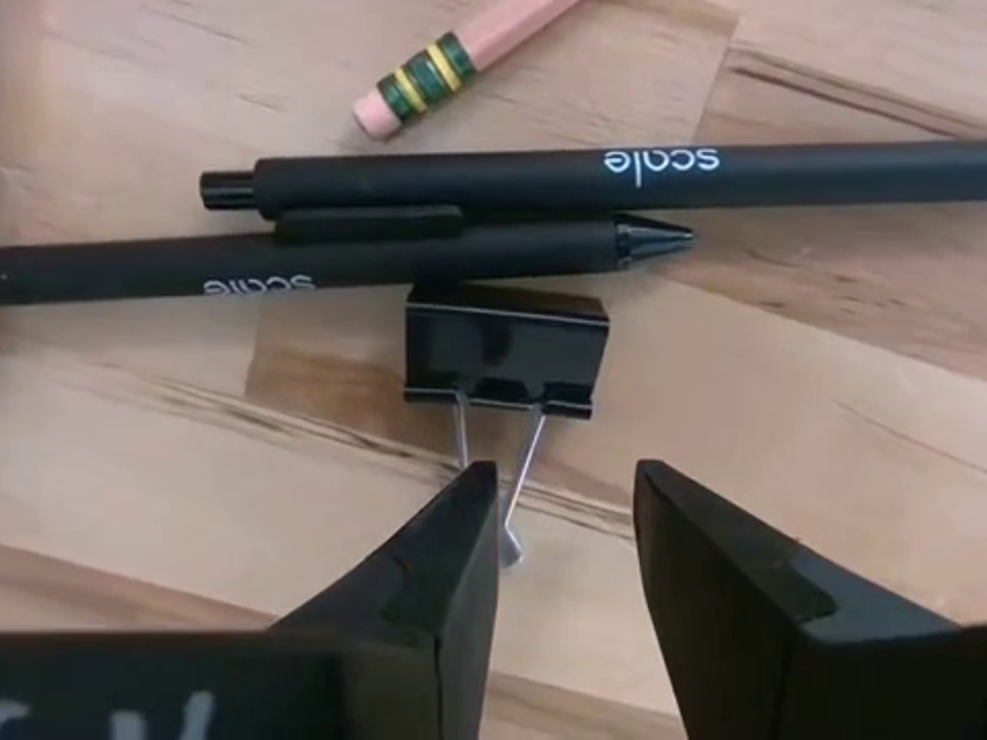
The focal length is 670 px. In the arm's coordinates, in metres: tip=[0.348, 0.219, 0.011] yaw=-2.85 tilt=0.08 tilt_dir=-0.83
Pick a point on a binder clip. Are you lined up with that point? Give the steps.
Binder clip: pixel (502, 342)
Spot straight below the gripper: (571, 443)
Error right in the picture: about -0.012 m
Error up in the picture: about 0.022 m
Picture right, in the arm's axes = (cos(yaw), sin(yaw)) = (cos(-2.85), sin(-2.85)) = (-0.958, -0.287)
Picture up, in the arm's axes = (-sin(yaw), cos(yaw)) = (0.287, -0.958)
Move = error right * picture right + error up * picture up = -0.012 * (-0.958, -0.287) + 0.022 * (0.287, -0.958) = (0.018, -0.018) m
New position = tip + move = (0.348, 0.219) + (0.018, -0.018) = (0.366, 0.201) m
Distance to move = sqrt(0.018^2 + (-0.018)^2) = 0.025 m
Lined up (within 0.02 m)? 0.025 >= 0.02, so no
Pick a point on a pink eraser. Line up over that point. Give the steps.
Pink eraser: pixel (373, 114)
Spot straight below the gripper: (571, 443)
Error right in the picture: about -0.034 m
Error up in the picture: about 0.058 m
Picture right, in the arm's axes = (cos(yaw), sin(yaw)) = (cos(-2.85), sin(-2.85)) = (-0.958, -0.287)
Picture up, in the arm's axes = (-sin(yaw), cos(yaw)) = (0.287, -0.958)
Move = error right * picture right + error up * picture up = -0.034 * (-0.958, -0.287) + 0.058 * (0.287, -0.958) = (0.049, -0.046) m
New position = tip + move = (0.348, 0.219) + (0.049, -0.046) = (0.397, 0.173) m
Distance to move = sqrt(0.049^2 + (-0.046)^2) = 0.067 m
Already lined up (within 0.02 m)? 0.067 >= 0.02, so no
